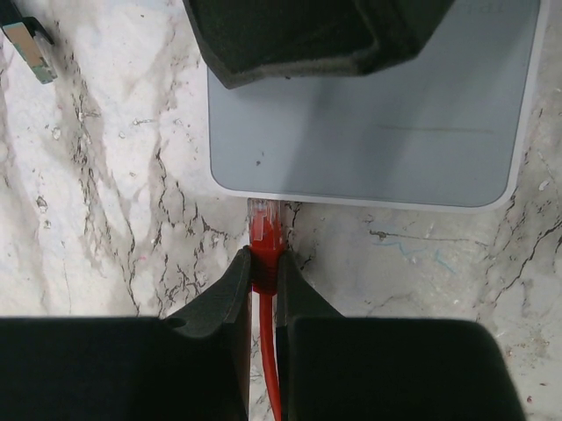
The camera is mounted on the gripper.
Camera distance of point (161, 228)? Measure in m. 0.17 m
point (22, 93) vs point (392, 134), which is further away Point (22, 93)
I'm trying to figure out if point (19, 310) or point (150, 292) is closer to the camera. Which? Point (150, 292)
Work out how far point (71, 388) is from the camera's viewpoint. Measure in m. 0.03 m
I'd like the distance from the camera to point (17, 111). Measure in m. 0.18 m
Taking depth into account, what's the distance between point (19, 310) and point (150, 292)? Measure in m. 0.10 m
